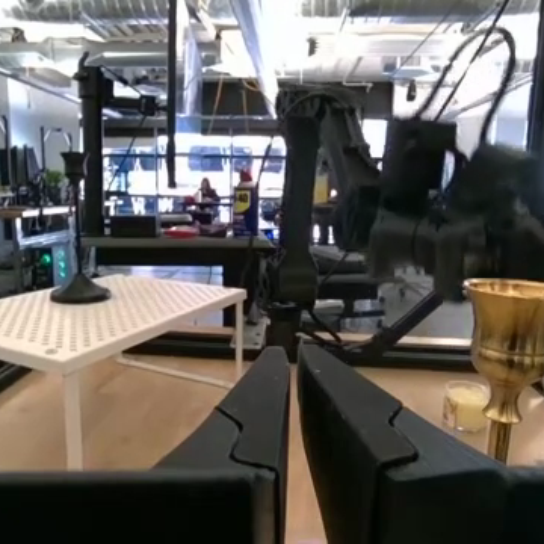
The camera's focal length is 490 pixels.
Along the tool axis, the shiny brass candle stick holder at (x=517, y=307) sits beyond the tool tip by 0.036 metres.
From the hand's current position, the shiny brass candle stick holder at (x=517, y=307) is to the right.
